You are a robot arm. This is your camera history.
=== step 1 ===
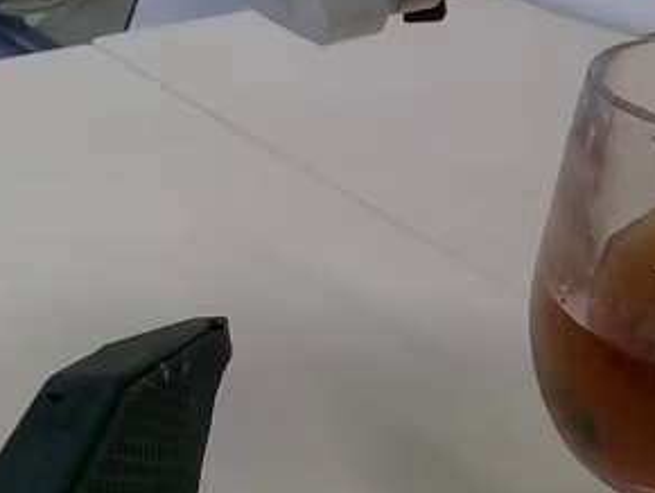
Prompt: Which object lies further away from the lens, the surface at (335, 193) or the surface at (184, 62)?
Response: The surface at (184, 62)

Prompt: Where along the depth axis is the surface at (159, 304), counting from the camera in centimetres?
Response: Roughly 40.0 centimeters

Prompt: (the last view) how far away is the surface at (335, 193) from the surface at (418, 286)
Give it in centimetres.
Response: Roughly 10.2 centimeters

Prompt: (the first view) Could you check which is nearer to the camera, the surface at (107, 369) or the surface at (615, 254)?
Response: The surface at (107, 369)

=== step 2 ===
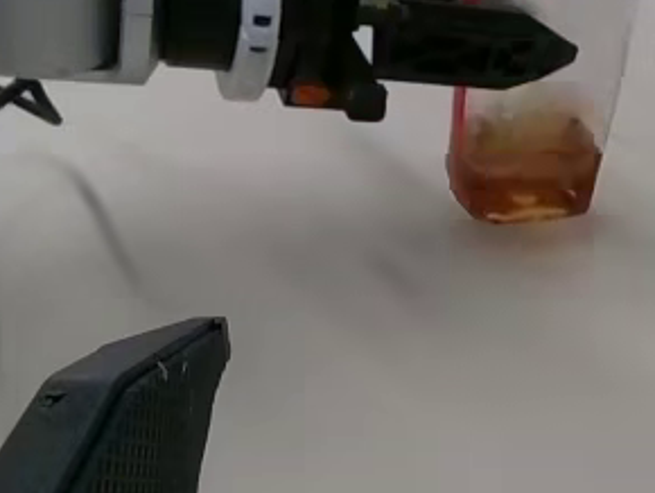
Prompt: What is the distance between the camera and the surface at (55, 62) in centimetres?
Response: Roughly 28.3 centimeters

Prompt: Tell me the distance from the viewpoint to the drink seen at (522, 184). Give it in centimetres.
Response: Roughly 35.1 centimeters

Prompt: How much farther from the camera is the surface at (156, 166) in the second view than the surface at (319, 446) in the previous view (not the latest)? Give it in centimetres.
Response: 7.9 centimeters

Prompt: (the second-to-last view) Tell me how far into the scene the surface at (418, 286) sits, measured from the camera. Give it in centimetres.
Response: Roughly 40.9 centimeters

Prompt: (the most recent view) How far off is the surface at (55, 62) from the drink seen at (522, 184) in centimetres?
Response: Roughly 17.7 centimeters

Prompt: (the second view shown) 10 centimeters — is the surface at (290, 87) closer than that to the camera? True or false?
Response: False

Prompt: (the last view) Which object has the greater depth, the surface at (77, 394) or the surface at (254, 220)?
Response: The surface at (254, 220)

